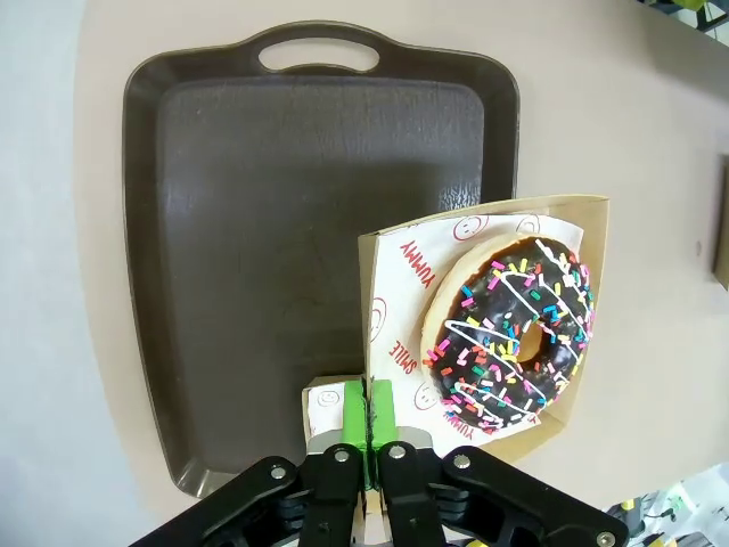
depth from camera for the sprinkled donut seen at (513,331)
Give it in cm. Approx. 15.5 centimeters
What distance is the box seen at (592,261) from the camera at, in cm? Approx. 17.9 centimeters
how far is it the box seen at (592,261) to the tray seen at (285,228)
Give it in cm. Approx. 21.2 centimeters
